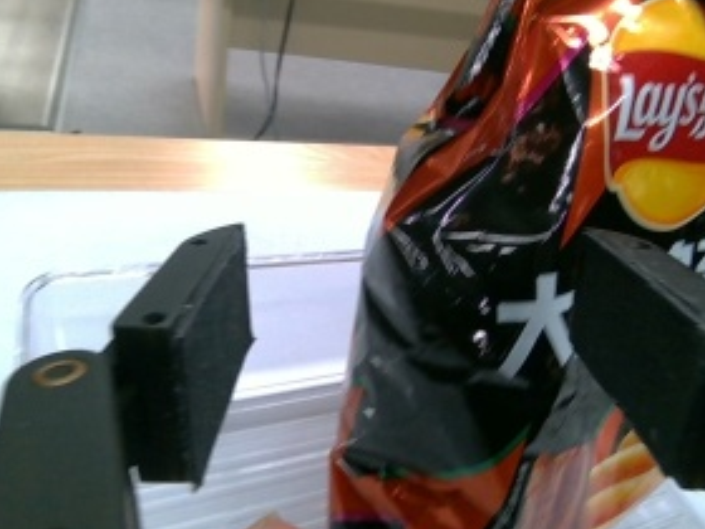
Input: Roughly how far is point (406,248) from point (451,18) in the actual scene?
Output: 163.4 centimeters.
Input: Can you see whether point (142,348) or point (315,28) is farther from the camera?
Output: Point (315,28).
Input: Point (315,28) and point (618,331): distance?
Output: 152.5 centimeters.
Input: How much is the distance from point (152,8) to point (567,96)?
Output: 270.7 centimeters.
